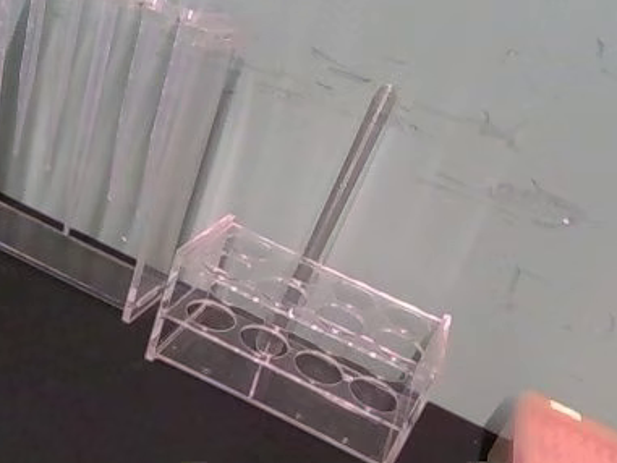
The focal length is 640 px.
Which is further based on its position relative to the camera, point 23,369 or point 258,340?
point 258,340

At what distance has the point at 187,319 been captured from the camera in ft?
1.303

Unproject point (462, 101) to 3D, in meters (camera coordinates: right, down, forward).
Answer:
(0.088, -0.074, 0.370)

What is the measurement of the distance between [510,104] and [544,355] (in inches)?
6.22

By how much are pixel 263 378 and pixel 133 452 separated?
9.8 centimetres

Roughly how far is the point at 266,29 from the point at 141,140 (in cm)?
11.2

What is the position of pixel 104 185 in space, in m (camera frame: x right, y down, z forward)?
(-0.143, -0.032, 0.451)

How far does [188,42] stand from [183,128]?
0.084 m

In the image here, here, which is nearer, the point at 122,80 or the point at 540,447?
the point at 540,447

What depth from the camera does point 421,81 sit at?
0.373 metres

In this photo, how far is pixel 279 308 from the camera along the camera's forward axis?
418 millimetres

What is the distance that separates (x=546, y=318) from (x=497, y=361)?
43mm

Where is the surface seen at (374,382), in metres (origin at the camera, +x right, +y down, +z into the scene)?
(0.043, 0.098, 0.408)

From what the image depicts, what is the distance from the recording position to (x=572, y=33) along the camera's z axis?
1.127ft

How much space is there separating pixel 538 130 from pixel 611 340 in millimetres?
137

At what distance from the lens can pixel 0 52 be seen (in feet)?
1.314

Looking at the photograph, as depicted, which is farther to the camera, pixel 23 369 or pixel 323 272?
pixel 323 272

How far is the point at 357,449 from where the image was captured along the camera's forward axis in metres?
0.355

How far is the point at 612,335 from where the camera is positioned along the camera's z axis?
38.3 centimetres

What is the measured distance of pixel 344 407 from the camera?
0.378 m

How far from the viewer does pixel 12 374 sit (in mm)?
320
